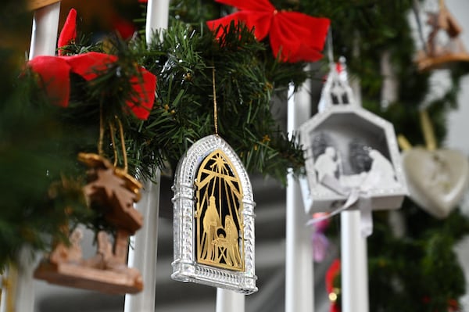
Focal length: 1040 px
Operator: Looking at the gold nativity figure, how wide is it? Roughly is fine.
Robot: 1 in.
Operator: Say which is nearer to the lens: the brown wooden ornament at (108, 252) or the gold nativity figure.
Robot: The brown wooden ornament.
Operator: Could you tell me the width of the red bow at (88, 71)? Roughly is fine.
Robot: 3 in.
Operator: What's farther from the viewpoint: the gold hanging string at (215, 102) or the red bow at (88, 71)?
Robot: The gold hanging string.
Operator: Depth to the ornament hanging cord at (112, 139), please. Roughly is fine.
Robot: 24 in.
